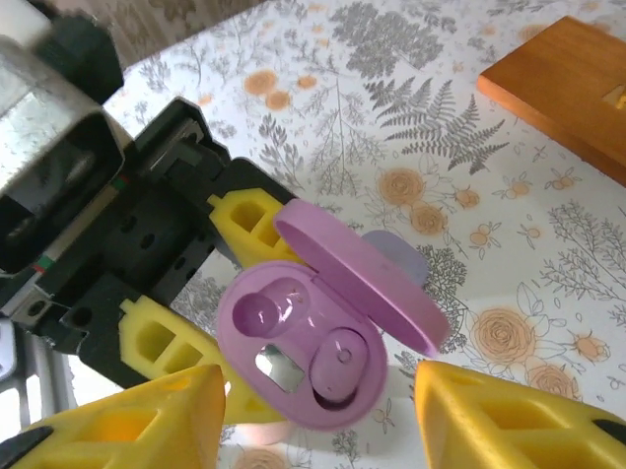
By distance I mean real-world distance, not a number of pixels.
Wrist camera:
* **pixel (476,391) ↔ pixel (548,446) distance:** 16mm
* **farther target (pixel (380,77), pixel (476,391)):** Pixel (380,77)
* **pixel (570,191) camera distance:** 313mm
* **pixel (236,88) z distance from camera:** 447mm
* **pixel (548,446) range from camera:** 57mm
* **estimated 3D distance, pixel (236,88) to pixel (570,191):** 357mm
